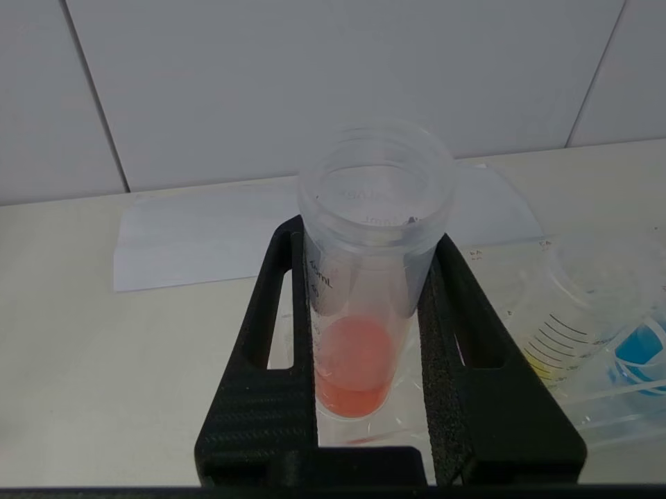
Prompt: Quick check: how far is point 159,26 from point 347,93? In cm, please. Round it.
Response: About 14 cm.

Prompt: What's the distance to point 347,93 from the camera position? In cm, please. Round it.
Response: About 35 cm.

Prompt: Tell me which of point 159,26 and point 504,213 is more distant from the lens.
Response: Point 504,213.

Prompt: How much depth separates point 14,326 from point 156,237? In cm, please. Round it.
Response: About 5 cm.

